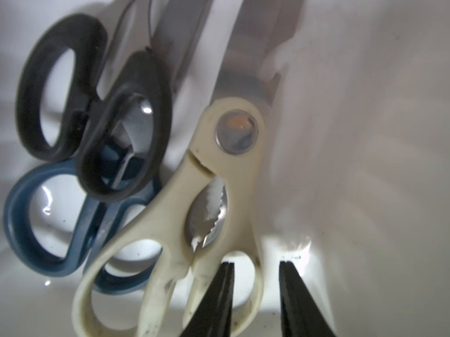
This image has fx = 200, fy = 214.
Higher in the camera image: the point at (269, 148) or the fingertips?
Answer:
the point at (269, 148)
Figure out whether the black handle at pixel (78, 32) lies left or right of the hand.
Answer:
left
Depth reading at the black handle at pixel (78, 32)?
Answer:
2.6 inches
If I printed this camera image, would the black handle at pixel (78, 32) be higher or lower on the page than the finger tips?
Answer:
higher
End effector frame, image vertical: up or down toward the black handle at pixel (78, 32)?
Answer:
up
